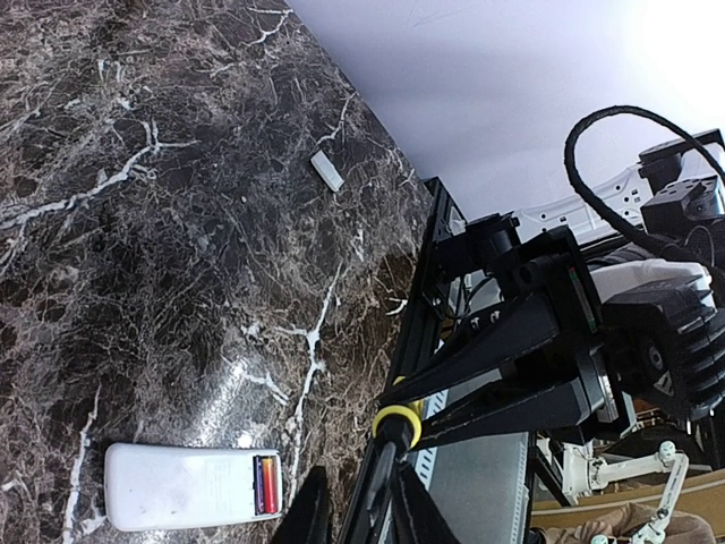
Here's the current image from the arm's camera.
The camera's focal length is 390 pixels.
Input: camera to the surface at x=607, y=304 distance pls
Measure in cm.
Output: 10.9 cm
Input: camera to the surface at x=87, y=472 distance pls
Measure in cm.
Output: 17.1 cm
Input: camera to the surface at x=491, y=360 distance pls
Measure in cm.
Output: 14.1 cm
